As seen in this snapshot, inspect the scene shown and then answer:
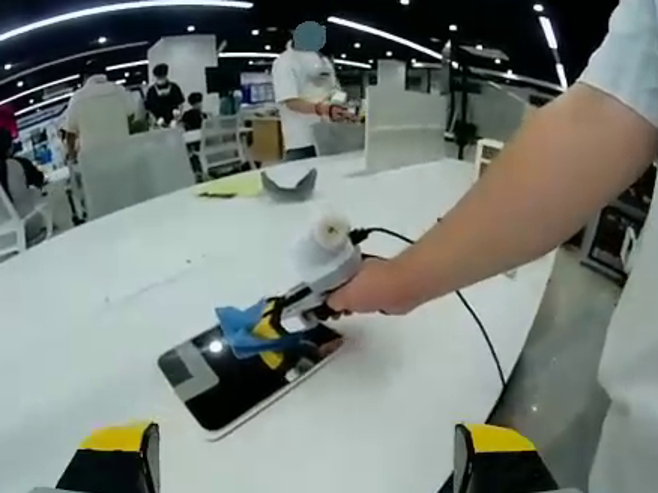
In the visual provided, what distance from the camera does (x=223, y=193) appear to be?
1055 mm

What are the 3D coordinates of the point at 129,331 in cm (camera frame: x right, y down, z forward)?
(-32.3, 13.1, 43.2)

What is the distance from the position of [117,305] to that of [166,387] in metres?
0.244

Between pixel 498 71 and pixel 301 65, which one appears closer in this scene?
pixel 301 65

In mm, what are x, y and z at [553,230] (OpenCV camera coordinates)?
(191, -20, 223)

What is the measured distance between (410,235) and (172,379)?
24.18 inches

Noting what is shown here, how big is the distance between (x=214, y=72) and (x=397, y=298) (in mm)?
4153

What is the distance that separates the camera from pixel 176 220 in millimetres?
851

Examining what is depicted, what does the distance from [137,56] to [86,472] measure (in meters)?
7.020

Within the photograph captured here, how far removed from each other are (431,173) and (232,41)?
221.14 inches

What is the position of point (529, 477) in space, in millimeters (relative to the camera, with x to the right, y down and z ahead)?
(61, 63, 60)

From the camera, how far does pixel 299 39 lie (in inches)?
58.75

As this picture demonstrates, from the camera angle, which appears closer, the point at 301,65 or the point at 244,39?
the point at 301,65

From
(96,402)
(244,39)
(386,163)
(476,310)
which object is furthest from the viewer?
(244,39)

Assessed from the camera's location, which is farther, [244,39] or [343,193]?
[244,39]

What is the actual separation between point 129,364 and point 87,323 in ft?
0.537

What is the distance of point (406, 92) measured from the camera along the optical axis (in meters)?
1.331

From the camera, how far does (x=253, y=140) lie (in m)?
4.688

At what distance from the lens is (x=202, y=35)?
15.305 feet

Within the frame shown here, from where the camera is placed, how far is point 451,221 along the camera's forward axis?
0.287 m

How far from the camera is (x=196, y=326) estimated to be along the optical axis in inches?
17.89

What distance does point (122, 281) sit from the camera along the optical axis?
56.2 cm

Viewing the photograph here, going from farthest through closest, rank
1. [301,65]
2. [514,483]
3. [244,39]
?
[244,39] > [301,65] > [514,483]
